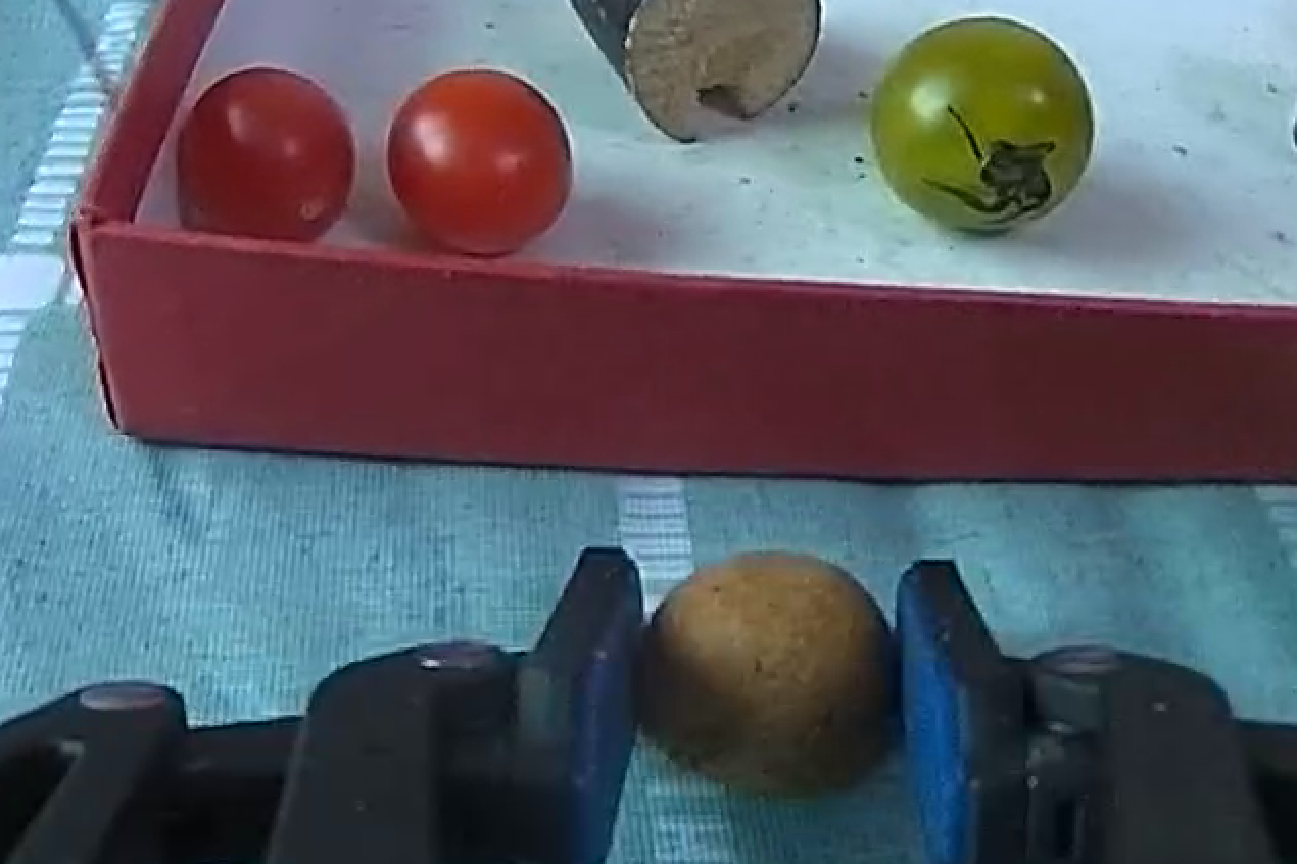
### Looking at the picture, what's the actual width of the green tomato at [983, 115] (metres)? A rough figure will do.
0.03 metres

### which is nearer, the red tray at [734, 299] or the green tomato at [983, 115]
the red tray

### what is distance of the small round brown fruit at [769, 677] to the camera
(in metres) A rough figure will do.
0.14 metres

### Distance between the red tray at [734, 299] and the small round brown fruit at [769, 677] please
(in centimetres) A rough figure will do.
5 centimetres

